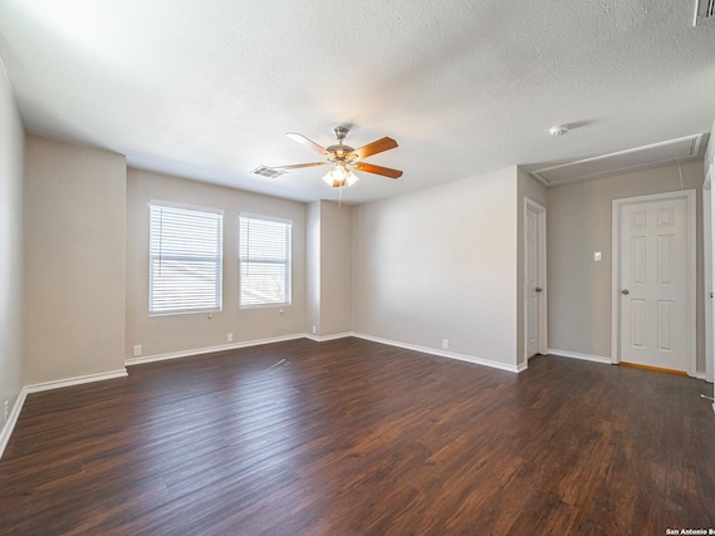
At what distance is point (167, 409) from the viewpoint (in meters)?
2.97

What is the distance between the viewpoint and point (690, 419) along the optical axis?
8.34ft

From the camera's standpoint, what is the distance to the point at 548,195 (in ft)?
15.7

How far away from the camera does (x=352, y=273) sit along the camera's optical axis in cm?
646

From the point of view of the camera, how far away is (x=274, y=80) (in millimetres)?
2313

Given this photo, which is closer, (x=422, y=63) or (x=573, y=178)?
(x=422, y=63)

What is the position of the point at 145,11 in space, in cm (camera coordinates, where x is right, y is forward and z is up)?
(-113, 175, 138)

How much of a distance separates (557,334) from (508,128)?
10.9 feet

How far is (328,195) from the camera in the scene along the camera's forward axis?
221 inches

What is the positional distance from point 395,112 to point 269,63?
3.48 ft

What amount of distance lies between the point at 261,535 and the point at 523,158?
4148 mm

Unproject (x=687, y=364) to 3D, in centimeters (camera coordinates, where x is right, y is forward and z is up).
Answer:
(401, 363, -117)

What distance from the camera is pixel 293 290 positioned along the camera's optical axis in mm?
6134

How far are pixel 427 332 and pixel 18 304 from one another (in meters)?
4.72

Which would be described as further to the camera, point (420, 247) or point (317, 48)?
point (420, 247)

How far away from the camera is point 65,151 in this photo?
3.61 m

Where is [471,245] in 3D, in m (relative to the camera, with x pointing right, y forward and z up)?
(1.65, 4.43, 0.32)

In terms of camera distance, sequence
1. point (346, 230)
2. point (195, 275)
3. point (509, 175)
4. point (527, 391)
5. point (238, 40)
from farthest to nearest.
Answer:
point (346, 230)
point (195, 275)
point (509, 175)
point (527, 391)
point (238, 40)

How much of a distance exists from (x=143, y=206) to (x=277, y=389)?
3182 millimetres

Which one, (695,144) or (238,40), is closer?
(238,40)

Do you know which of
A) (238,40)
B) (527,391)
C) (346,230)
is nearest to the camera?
(238,40)

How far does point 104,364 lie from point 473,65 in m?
4.77

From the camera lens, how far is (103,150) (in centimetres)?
377
